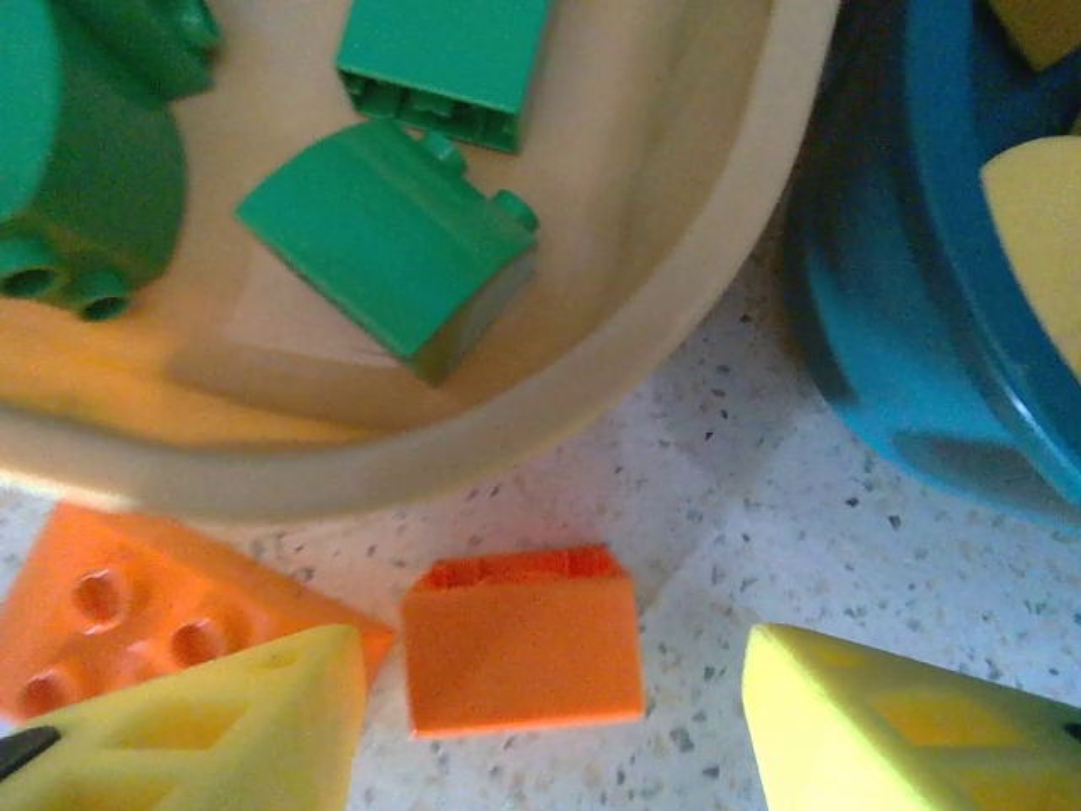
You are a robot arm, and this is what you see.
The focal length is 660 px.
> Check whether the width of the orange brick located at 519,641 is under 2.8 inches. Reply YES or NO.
YES.
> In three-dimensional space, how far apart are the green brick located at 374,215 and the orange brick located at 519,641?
2.4 inches.
